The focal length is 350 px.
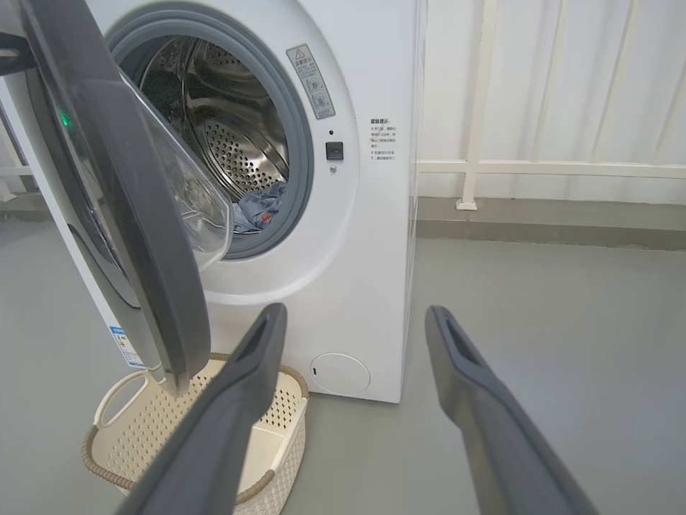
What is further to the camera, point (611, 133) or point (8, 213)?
point (8, 213)

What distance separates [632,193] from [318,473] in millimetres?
1406

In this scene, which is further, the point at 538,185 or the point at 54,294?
the point at 538,185

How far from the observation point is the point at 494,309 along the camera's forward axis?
0.880m

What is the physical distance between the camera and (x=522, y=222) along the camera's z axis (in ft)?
3.921

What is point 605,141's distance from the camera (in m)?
1.111

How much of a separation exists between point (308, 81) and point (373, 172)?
126 mm

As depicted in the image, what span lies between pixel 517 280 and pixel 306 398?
0.751 m

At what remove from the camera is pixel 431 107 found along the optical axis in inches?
42.18

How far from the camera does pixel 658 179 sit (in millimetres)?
1196

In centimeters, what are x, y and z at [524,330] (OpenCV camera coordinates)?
(41.7, 16.8, 80.3)

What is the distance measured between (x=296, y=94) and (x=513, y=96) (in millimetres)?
957

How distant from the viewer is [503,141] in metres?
1.162

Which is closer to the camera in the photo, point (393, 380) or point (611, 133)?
point (393, 380)

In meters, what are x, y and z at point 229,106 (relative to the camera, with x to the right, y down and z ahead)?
(-0.230, -0.307, 0.712)

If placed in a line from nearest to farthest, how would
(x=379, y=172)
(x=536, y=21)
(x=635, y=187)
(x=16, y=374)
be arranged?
(x=379, y=172)
(x=16, y=374)
(x=536, y=21)
(x=635, y=187)

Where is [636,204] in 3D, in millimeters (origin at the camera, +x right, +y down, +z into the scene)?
(1076, -193, 1261)

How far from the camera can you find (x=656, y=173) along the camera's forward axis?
1085mm

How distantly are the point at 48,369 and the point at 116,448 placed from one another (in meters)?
0.431

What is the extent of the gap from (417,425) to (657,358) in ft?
1.740

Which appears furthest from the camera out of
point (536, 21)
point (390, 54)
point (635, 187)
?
point (635, 187)

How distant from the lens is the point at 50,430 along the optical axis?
0.625 m

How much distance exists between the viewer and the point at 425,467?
0.534m
